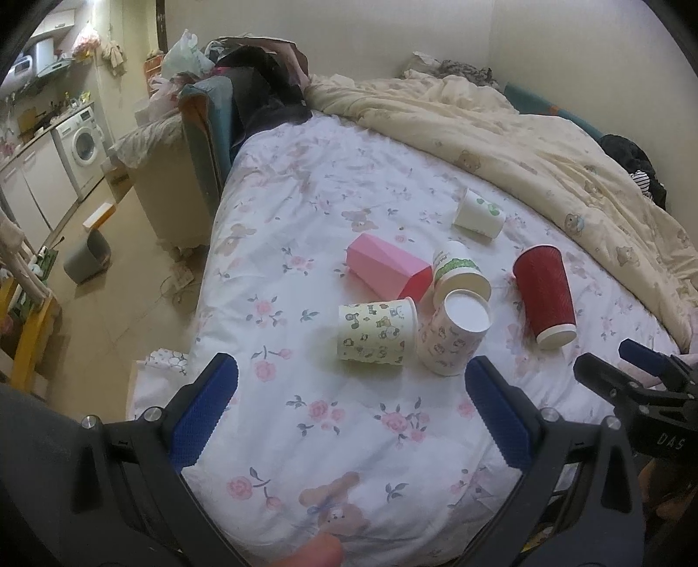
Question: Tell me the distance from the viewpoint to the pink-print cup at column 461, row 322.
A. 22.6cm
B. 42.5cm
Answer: A

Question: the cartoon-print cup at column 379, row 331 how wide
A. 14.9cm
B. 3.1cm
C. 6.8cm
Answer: C

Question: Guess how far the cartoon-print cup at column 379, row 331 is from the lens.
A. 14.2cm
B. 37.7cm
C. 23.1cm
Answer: C

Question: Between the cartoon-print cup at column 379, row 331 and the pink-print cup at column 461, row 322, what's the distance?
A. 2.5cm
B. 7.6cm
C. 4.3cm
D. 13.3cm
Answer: B

